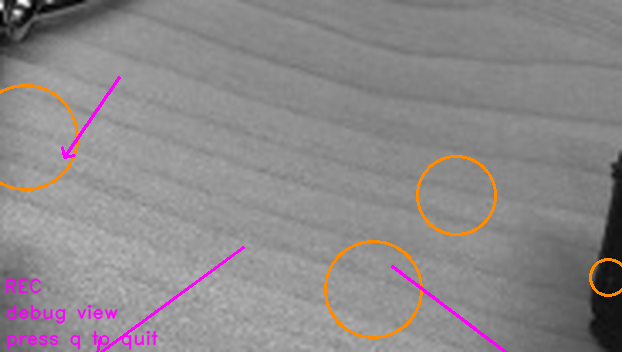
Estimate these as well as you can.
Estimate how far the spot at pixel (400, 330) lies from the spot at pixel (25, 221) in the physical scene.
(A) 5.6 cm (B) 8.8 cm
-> (A)
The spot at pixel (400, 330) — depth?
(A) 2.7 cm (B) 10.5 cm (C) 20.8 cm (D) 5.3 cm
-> (B)
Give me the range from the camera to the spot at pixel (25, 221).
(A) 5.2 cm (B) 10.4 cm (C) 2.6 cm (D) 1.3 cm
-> (B)
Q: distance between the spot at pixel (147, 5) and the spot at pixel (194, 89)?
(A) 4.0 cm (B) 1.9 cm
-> (B)
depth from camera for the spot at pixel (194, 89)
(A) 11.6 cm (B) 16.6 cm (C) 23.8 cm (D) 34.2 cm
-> (A)
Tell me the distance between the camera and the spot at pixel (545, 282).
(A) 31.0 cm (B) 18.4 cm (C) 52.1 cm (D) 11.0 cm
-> (D)
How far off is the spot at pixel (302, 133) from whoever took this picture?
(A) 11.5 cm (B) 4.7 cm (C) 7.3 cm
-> (A)
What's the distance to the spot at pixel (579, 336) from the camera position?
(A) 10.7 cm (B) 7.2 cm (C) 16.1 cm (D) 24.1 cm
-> (A)
